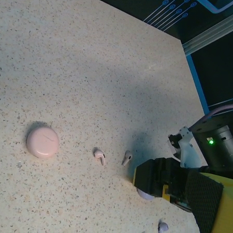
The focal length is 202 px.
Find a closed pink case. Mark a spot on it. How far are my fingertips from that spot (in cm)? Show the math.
Where the fingertips would meet: pixel (90, 182), depth ≈ 9.3 cm
Closed pink case: pixel (43, 141), depth ≈ 30.0 cm
Ahead = object depth − fingertip depth = 30.0 − 9.3 = 20.7 cm
Right of the fingertips ≈ -6.7 cm
Down from the fingertips ≈ 1.5 cm
Distance = √(ahead² + right² + down²) = √(20.7² + (-6.7)² + 1.5²) = 21.8 cm
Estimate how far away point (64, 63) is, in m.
0.401
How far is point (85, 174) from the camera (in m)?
0.346
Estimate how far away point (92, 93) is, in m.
0.418
